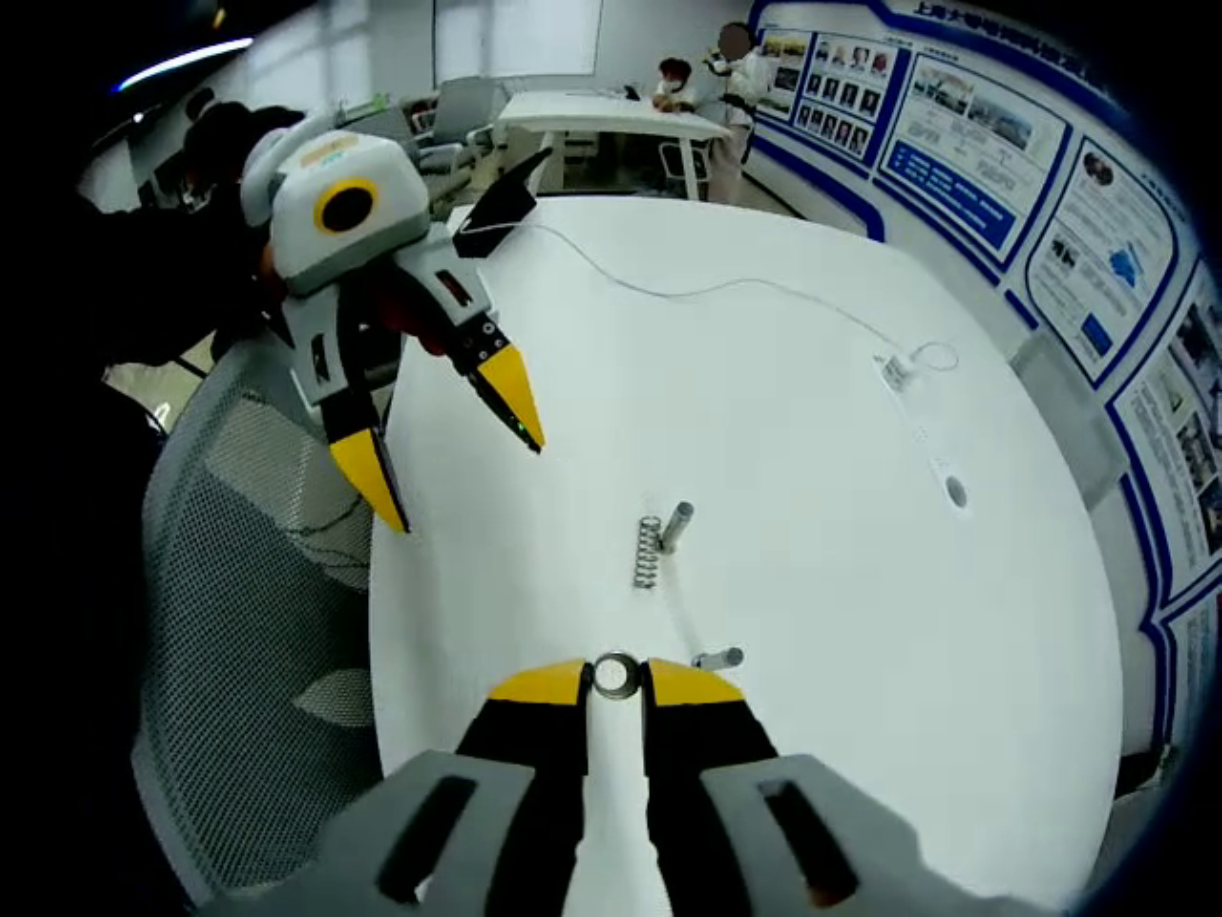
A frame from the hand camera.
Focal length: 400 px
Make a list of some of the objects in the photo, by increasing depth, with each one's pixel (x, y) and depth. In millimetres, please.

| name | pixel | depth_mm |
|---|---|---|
| metal cylinder | [732, 656] | 198 |
| metal cylinder | [678, 520] | 245 |
| metal spring | [646, 566] | 279 |
| white desk | [736, 465] | 335 |
| white power strip | [894, 371] | 410 |

